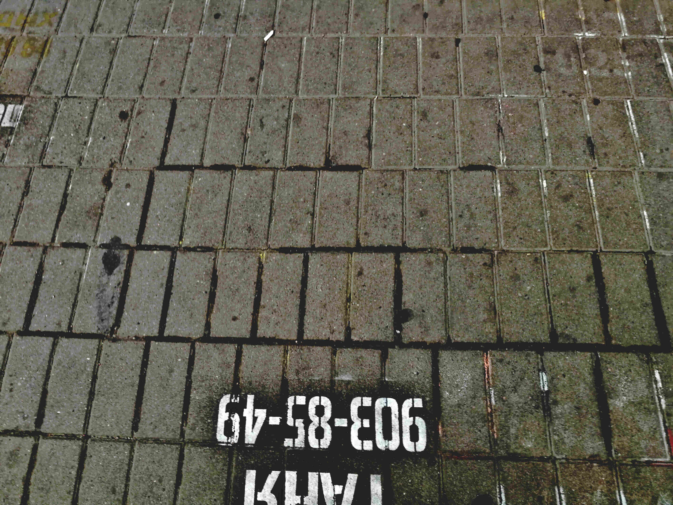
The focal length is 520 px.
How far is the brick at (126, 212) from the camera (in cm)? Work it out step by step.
Edges: (135, 170), (122, 242)
Real span: about 18.0 cm
Span in pixels = sqrt((135 - 122)^2 + (242 - 170)^2) = 73 px
Distance from the camera = focal length * real span / span in pixels = 520 * 18.0 / 73 = 128.2 cm
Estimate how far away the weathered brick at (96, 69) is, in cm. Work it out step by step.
Edges: (102, 37), (84, 94)
Real span: about 16.3 cm
Span in pixels = sqrt((102 - 84)^2 + (94 - 37)^2) = 60 px
Distance from the camera = focal length * real span / span in pixels = 520 * 16.3 / 60 = 141.3 cm
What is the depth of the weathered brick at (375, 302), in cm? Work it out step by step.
Edges: (372, 253), (371, 340)
Real span: about 19.8 cm
Span in pixels = sqrt((372 - 371)^2 + (340 - 253)^2) = 87 px
Distance from the camera = focal length * real span / span in pixels = 520 * 19.8 / 87 = 118.3 cm
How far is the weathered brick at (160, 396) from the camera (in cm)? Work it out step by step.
Edges: (169, 342), (157, 437)
Real span: about 21.0 cm
Span in pixels = sqrt((169 - 157)^2 + (437 - 342)^2) = 96 px
Distance from the camera = focal length * real span / span in pixels = 520 * 21.0 / 96 = 113.8 cm
